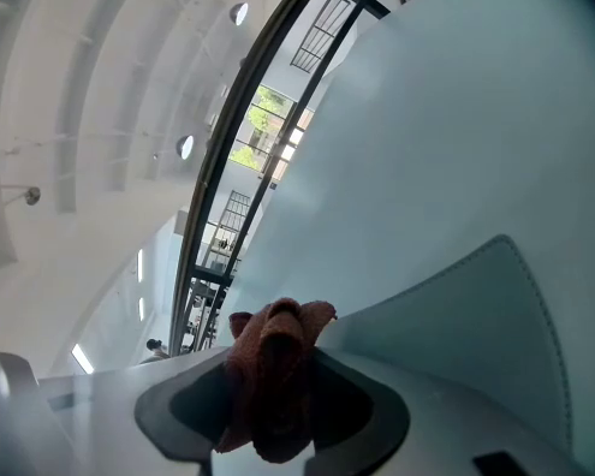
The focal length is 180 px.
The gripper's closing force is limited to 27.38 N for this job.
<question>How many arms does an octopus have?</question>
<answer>An octopus has eight arms.</answer>
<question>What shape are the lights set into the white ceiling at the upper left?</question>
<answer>They look round.</answer>
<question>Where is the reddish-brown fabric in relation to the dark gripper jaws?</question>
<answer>The reddish-brown fabric is between the two dark gripper jaws.</answer>
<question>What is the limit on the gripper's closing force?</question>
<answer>27.38 N</answer>
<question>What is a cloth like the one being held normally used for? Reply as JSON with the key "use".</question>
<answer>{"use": "wiping and cleaning surfaces"}</answer>
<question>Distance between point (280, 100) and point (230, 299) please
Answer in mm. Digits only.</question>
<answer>6950</answer>
